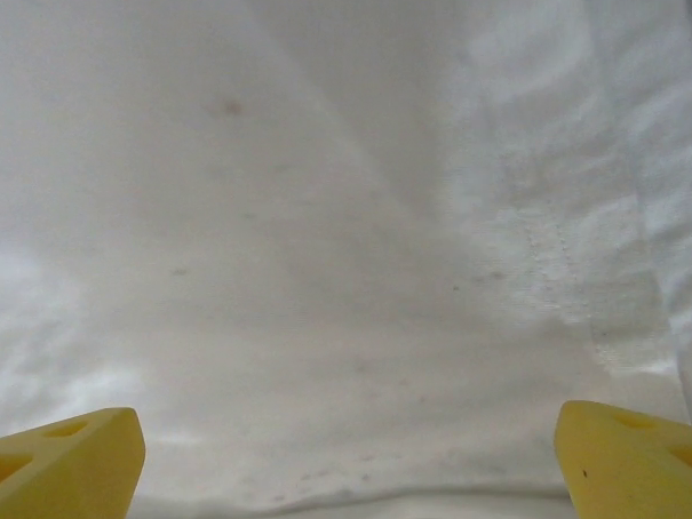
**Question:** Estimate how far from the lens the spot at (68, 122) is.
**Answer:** 12.0 cm.

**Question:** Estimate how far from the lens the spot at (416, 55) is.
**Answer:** 9.1 cm.

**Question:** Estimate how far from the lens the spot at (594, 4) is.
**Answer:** 8.0 cm.

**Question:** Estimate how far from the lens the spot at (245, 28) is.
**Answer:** 9.8 cm.

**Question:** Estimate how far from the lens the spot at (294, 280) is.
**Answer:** 12.3 cm.

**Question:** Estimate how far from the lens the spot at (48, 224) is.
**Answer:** 13.8 cm.

